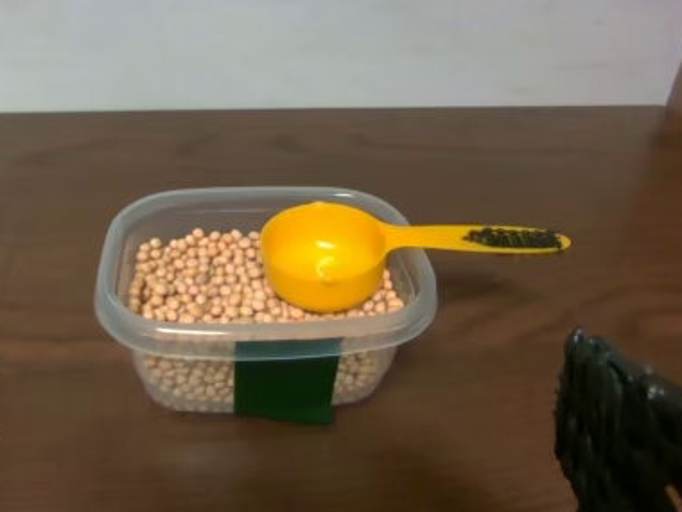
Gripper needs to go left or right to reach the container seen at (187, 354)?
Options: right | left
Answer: left
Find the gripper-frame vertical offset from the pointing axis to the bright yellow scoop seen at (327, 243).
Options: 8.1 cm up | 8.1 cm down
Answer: 8.1 cm down
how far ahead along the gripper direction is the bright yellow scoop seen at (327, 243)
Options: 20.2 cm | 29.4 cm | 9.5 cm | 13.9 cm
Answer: 20.2 cm
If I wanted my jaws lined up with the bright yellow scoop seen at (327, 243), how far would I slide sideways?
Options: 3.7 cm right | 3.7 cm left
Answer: 3.7 cm right
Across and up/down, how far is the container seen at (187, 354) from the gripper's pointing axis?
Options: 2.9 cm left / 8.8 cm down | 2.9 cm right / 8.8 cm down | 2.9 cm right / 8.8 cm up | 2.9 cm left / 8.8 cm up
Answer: 2.9 cm left / 8.8 cm down
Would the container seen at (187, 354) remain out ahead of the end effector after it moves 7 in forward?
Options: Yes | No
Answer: No
